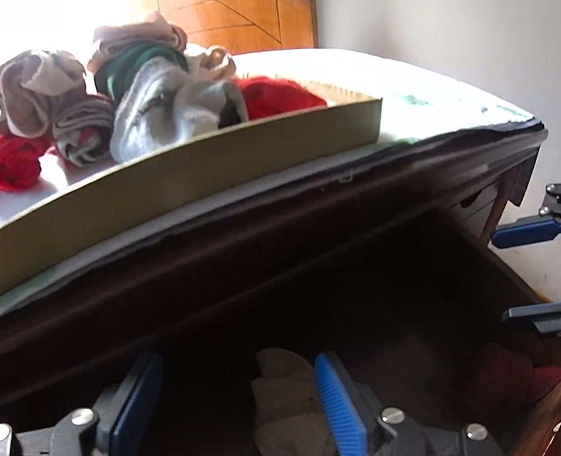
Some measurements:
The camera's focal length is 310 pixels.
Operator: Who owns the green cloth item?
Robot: I can't tell from the photo who owns it.
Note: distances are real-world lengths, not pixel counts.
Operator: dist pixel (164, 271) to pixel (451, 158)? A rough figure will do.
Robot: approx 20 cm
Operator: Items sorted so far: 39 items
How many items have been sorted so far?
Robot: So far, 39 items have been sorted.
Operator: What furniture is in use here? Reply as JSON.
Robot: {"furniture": "dark table with an open drawer"}
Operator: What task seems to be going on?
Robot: Moving rolled-up socks or cloths
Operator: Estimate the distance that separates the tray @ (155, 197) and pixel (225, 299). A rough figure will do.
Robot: Around 6 cm.
